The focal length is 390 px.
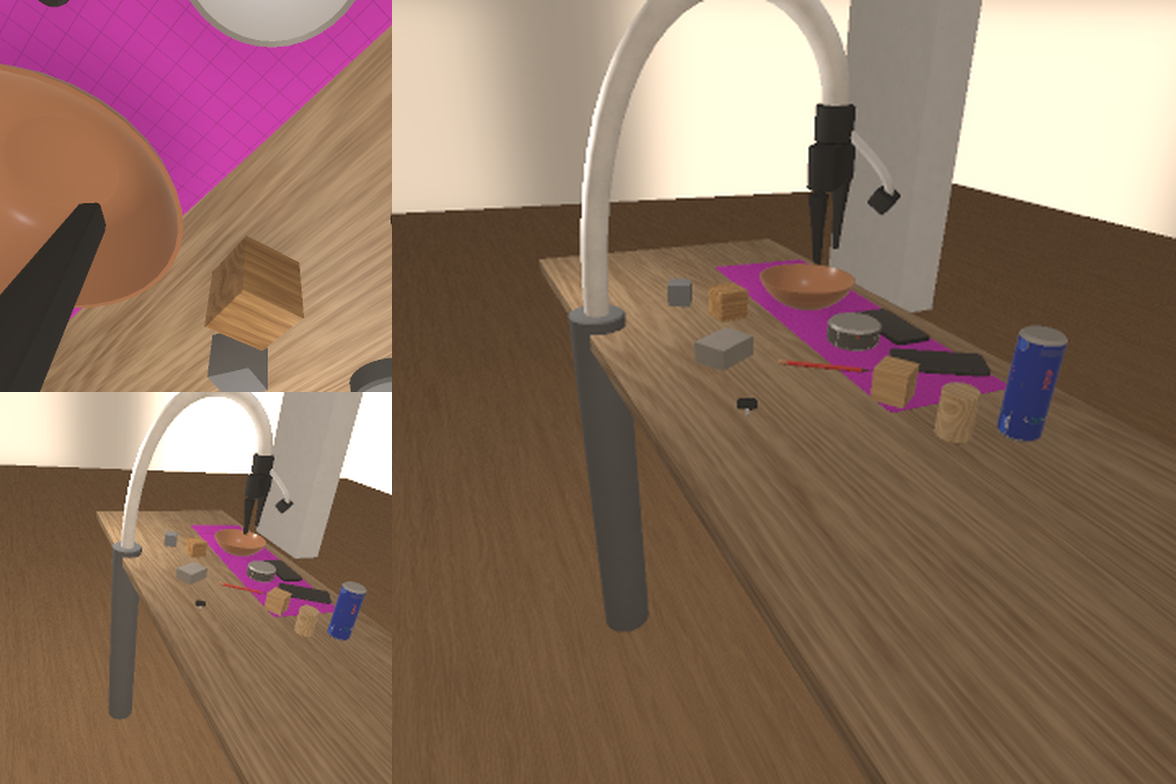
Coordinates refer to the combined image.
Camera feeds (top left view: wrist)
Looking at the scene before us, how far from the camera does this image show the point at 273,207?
279 mm

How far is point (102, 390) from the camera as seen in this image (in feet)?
1.56

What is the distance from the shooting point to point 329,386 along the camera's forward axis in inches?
16.46

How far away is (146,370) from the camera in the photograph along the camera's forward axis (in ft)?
1.44

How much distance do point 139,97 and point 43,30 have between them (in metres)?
0.06

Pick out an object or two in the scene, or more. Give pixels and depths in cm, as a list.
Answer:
- block (255, 295): 26.3 cm
- cube (237, 366): 34.6 cm
- bowl (16, 175): 28.7 cm

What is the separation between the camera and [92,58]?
0.23 m

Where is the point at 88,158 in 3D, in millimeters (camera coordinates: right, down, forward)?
(-68, -26, 269)

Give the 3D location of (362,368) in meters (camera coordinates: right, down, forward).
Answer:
(0.165, 0.168, 0.387)

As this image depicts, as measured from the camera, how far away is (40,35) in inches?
8.85

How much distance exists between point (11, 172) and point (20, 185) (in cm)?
1.1

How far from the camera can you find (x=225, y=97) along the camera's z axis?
9.06 inches

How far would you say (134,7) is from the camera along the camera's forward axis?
0.676ft
